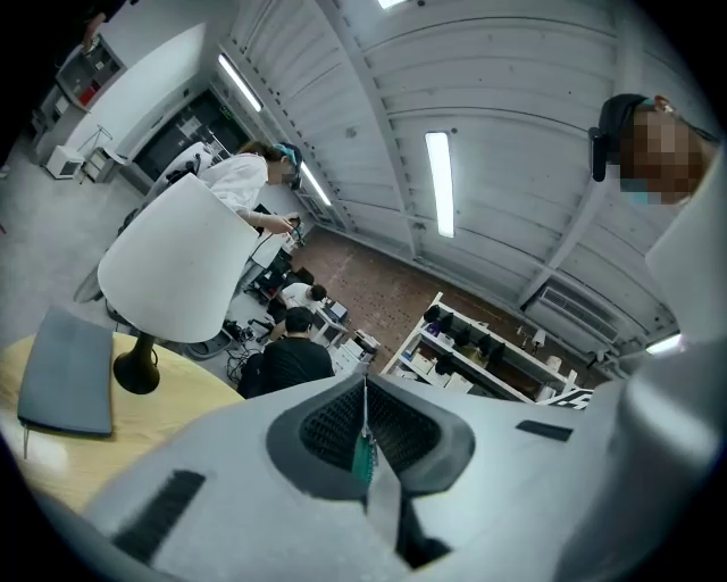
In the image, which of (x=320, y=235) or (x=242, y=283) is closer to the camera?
(x=242, y=283)

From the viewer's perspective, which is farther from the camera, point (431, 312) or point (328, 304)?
point (328, 304)

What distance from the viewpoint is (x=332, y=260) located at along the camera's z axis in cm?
440.5

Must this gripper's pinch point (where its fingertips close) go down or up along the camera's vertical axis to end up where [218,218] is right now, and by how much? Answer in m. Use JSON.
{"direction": "up", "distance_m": 0.133}

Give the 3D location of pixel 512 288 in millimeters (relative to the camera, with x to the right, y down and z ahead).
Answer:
(2485, -14, 2325)

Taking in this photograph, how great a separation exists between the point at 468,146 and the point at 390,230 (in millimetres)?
2489

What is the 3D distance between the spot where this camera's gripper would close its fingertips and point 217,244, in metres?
0.214

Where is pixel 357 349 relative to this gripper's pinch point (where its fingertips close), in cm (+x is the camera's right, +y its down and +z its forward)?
(-10.2, 85.1, 236.1)

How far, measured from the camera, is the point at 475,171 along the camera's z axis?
141.1cm

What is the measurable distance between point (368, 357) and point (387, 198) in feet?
8.887

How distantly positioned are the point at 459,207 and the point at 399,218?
50.74 inches

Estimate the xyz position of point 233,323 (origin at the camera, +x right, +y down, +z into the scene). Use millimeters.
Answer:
(-1478, 392, 1657)

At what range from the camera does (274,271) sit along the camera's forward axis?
330.0 centimetres

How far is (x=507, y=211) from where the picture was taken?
59.67 inches

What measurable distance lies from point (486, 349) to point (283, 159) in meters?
2.454

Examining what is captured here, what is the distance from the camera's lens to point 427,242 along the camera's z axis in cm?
310.5

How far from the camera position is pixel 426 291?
121.45 inches

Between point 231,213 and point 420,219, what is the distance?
2.720 meters

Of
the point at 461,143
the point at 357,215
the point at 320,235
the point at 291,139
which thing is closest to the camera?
the point at 461,143

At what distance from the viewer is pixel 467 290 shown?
9.010ft

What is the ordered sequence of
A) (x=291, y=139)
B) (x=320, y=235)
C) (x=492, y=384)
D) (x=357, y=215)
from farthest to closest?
1. (x=320, y=235)
2. (x=357, y=215)
3. (x=291, y=139)
4. (x=492, y=384)

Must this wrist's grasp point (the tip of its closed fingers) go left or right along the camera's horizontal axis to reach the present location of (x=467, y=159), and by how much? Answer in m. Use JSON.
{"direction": "right", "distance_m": 1.070}

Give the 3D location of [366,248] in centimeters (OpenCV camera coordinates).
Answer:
(7.0, -101.4, 419.5)

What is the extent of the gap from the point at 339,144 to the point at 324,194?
1.202m

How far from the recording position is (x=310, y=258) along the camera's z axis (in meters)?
4.786

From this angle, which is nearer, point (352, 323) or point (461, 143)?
point (461, 143)

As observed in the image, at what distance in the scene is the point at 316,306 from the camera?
2549mm
